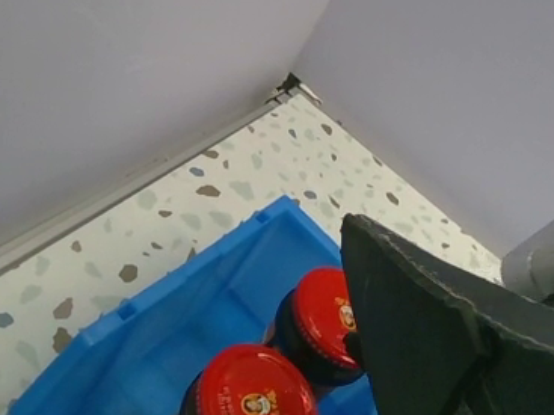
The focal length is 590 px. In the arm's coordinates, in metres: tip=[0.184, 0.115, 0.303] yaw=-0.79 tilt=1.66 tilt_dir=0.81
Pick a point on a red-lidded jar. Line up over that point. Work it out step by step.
Red-lidded jar: pixel (249, 391)
Where the gripper would land: below the picture
Gap right in the picture ~ 0.097 m
Gap up in the picture ~ 0.037 m
Picture right, in the arm's axes = (cos(yaw), sin(yaw)) = (cos(-0.79), sin(-0.79)) = (0.704, -0.710)
Picture up, in the arm's axes = (-sin(yaw), cos(yaw)) = (0.710, 0.704)
Move = gap right * picture right + gap up * picture up = 0.097 * (0.704, -0.710) + 0.037 * (0.710, 0.704) = (0.095, -0.043) m
Goal = tip + move = (0.184, 0.115) + (0.095, -0.043) = (0.279, 0.072) m
Length of the move = sqrt(0.095**2 + (-0.043)**2) = 0.104 m
Lined up before moving (within 0.02 m)? 0.104 >= 0.02, so no
